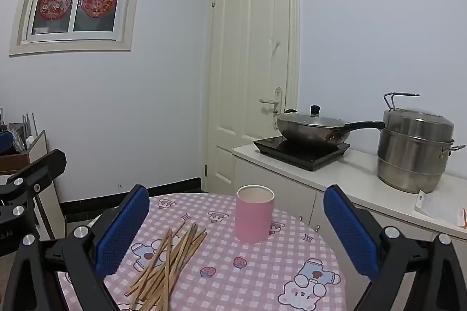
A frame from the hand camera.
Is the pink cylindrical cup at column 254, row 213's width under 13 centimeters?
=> yep
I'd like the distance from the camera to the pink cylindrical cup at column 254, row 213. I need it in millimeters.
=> 413 millimeters
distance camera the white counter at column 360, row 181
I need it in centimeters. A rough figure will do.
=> 60 centimeters
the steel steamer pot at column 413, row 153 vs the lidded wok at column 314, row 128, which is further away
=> the lidded wok
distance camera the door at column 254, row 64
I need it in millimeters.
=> 1443 millimeters
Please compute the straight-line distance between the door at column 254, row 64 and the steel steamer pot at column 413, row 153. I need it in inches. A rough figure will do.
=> 45 inches
